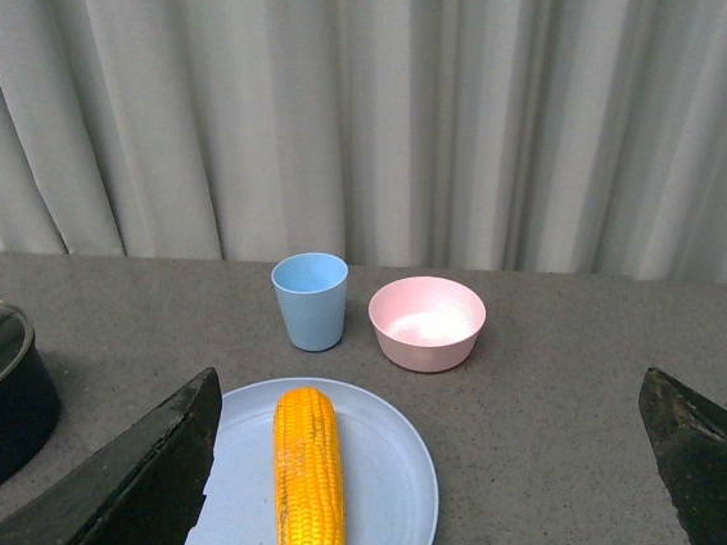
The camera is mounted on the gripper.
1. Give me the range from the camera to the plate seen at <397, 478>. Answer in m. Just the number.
0.391
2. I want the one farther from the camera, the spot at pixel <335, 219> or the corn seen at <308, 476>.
spot at pixel <335, 219>
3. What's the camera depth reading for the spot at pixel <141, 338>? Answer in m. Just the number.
0.568
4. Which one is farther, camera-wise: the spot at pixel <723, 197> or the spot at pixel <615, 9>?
spot at pixel <723, 197>
